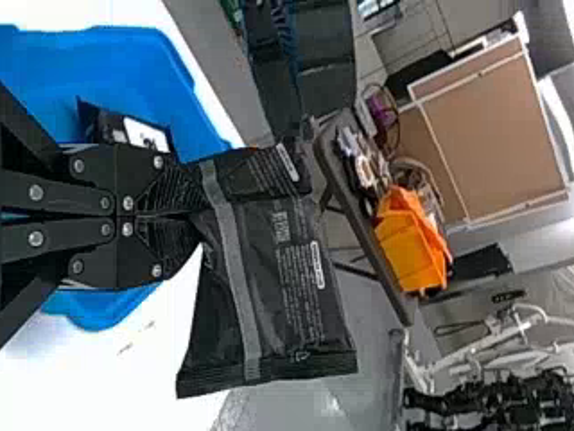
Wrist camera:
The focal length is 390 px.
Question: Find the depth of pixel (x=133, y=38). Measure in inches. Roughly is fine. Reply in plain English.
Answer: Seen from the camera, pixel (x=133, y=38) lies at a depth of 18 in.

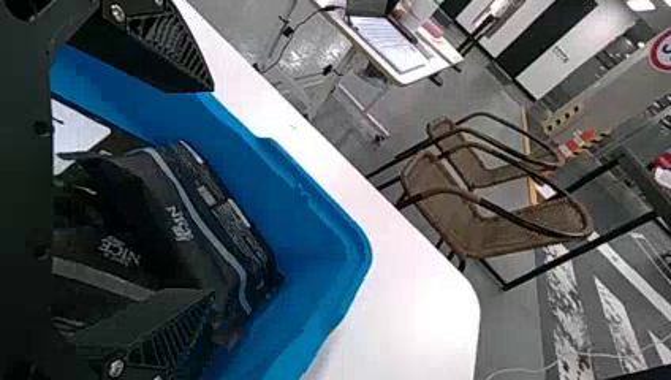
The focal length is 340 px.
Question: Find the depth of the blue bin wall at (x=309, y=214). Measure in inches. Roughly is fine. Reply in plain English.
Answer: Seen from the camera, the blue bin wall at (x=309, y=214) lies at a depth of 10 in.

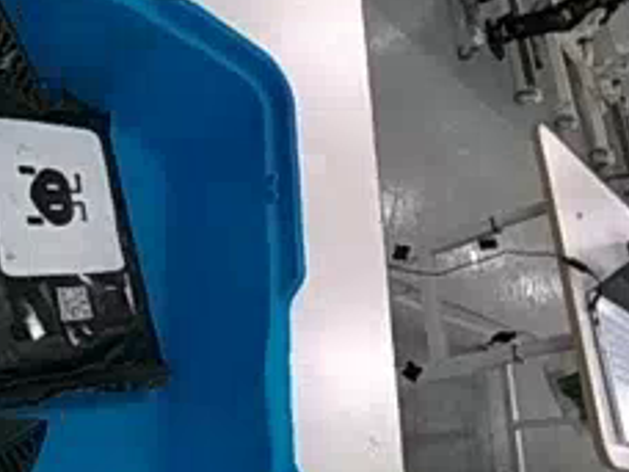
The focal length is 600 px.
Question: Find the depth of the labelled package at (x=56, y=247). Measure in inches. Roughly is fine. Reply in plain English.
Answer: Seen from the camera, the labelled package at (x=56, y=247) lies at a depth of 9 in.

